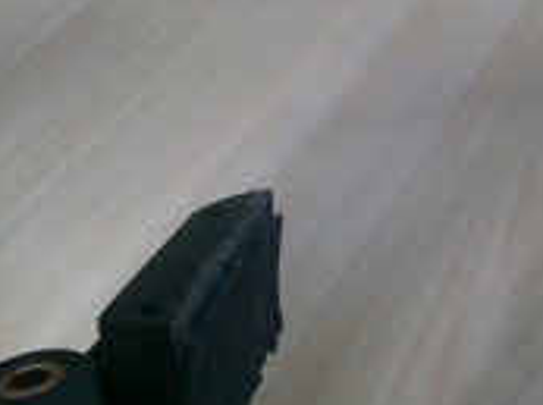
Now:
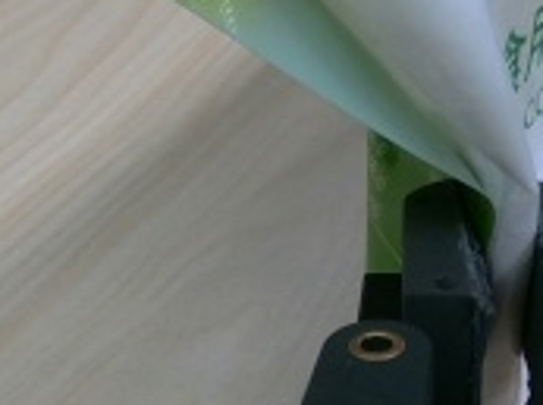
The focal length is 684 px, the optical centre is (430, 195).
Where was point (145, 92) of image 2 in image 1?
out of view
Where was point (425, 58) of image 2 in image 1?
out of view
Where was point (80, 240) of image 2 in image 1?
out of view
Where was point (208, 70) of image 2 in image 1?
out of view
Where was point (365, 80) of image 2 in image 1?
out of view
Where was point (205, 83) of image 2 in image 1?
out of view
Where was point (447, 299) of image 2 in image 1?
on the gripper
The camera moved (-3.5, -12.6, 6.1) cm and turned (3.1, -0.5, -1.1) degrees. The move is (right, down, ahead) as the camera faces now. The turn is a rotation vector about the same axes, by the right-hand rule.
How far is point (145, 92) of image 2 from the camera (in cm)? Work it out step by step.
Same point in image 1: out of view, so can't triangulate
Depth ≈ 24.3 cm
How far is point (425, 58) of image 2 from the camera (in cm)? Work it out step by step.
Same point in image 1: out of view, so can't triangulate
Depth ≈ 8.3 cm
